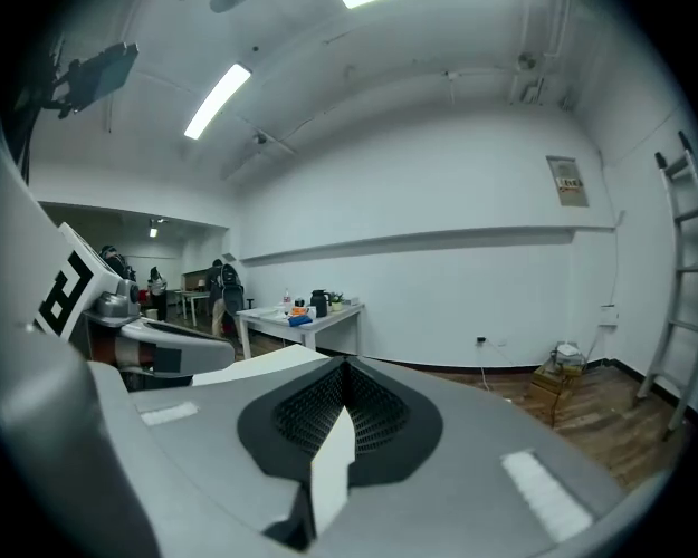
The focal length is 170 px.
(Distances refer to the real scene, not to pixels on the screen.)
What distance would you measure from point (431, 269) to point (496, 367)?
1.192m

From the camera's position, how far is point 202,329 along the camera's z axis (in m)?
2.958

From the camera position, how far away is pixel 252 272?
2877mm

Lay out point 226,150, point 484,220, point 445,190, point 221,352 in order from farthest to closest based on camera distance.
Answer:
point 226,150, point 445,190, point 484,220, point 221,352

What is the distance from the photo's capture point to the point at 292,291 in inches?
93.48

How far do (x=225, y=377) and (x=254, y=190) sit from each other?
3336 millimetres

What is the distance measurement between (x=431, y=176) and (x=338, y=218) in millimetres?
1066

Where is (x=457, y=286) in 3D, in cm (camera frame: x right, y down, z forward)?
(100.7, 6.9, 141.1)

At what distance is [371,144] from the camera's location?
1604mm

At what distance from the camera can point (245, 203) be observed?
113.17 inches

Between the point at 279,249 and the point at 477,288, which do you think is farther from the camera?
the point at 279,249

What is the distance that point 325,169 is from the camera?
6.298ft

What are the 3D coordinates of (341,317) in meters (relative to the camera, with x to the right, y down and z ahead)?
(-0.068, 0.335, 1.441)

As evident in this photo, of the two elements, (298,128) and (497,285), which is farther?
(298,128)

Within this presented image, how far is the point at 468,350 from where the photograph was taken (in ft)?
4.487

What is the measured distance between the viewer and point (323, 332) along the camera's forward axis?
208.5 centimetres

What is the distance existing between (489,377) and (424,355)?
0.696m

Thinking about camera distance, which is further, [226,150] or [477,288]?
[226,150]

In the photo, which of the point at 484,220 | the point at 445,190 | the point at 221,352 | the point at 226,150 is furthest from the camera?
the point at 226,150

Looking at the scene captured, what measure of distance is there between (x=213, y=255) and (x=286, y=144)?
3289 mm

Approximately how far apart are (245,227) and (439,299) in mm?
3383

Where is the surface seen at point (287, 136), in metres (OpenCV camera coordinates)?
(-0.855, -1.972, 1.849)

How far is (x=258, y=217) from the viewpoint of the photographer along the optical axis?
8.650ft
